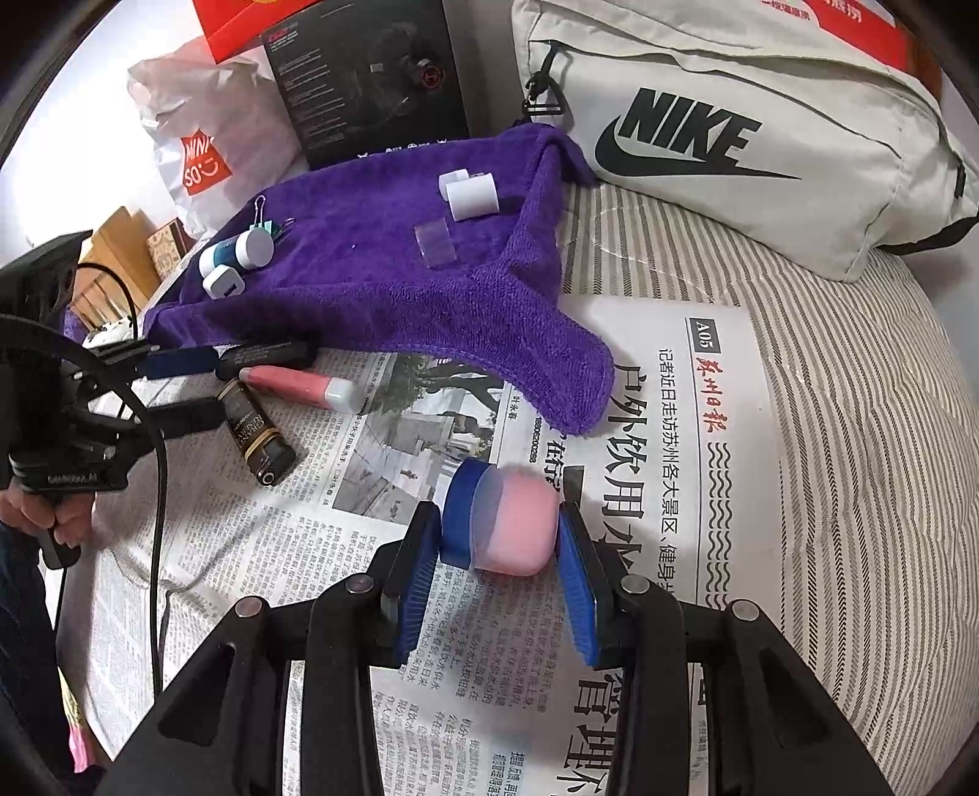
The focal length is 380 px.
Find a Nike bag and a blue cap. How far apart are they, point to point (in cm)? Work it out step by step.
Nike bag: at (776, 172), depth: about 14.3 cm
Blue cap: at (453, 551), depth: about 10.5 cm
Offset in the image plane: about 25.9 cm
Depth offset = 14.3 - 10.5 = 3.8 cm
Distance = sqrt(offset in the image plane^2 + depth offset^2) = sqrt(25.9^2 + 3.8^2) = 26.2 cm
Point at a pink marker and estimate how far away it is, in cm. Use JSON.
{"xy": [283, 382], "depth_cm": 16.5}
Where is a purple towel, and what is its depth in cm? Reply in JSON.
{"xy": [314, 294], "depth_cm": 16.0}
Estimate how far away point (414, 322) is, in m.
0.159
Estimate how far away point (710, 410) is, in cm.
13.3
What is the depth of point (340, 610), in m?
0.066
